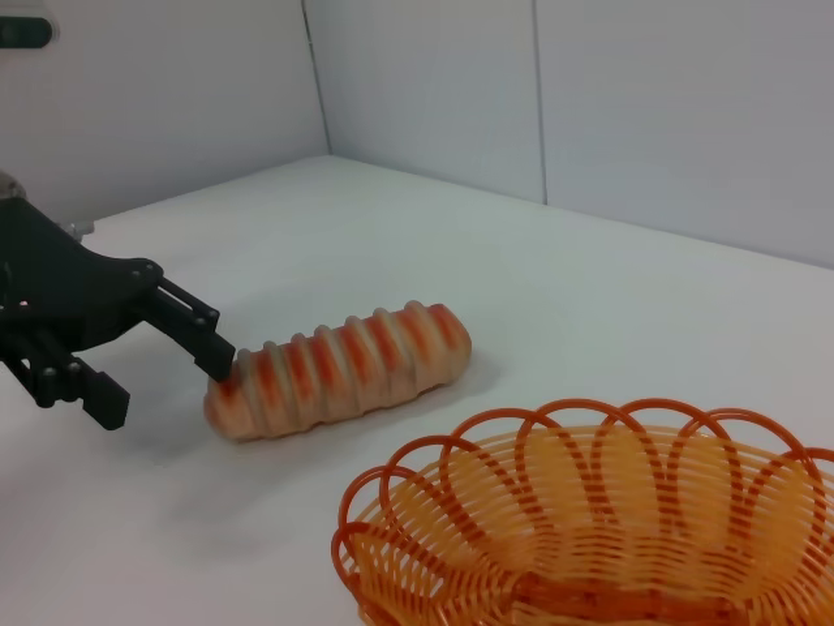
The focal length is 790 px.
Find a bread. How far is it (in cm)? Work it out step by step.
Location: (340, 371)
Edges: (205, 412), (468, 333)
Size in the image = √((468 - 205)² + (412 - 333)²) = 275 px
True size ≈ 14.8 cm
Depth = focal length · true size / size in the image = 790 · 14.8 / 275 = 42.5 cm
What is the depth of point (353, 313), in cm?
56.0
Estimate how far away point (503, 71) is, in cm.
69.9
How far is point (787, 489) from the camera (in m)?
0.304
